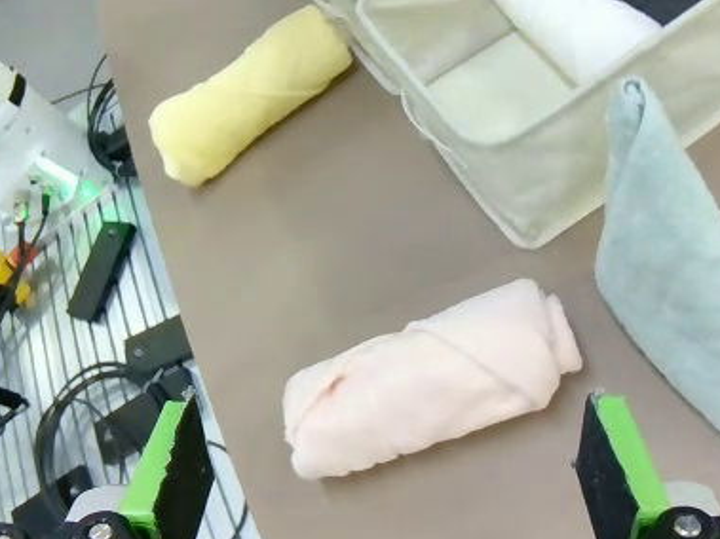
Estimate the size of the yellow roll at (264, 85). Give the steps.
Real size ≈ 21.6 cm
Opposite edges: (161, 158), (337, 35)
Apparent size = √((337 − 161)² + (158 − 35)²) = 215 px
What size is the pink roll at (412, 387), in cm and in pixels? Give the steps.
Real size ≈ 21.2 cm
Opposite edges: (286, 435), (569, 329)
Apparent size = √((569 − 286)² + (435 − 329)²) = 302 px
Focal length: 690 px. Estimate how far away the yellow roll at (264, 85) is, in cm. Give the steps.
Distance from the camera = focal length × real size ÷ apparent size = 690 × 21.6 ÷ 215 = 69.3 cm
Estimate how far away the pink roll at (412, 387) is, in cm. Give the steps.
Distance from the camera = focal length × real size ÷ apparent size = 690 × 21.2 ÷ 302 = 48.4 cm
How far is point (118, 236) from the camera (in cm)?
93.9
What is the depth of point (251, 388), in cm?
58.7
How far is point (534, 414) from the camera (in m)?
0.486
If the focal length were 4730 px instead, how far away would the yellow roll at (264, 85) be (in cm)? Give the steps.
Distance from the camera = focal length × real size ÷ apparent size = 4730 × 21.6 ÷ 215 = 475.2 cm
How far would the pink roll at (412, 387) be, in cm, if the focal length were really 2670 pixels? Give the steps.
Distance from the camera = focal length × real size ÷ apparent size = 2670 × 21.2 ÷ 302 = 187.4 cm
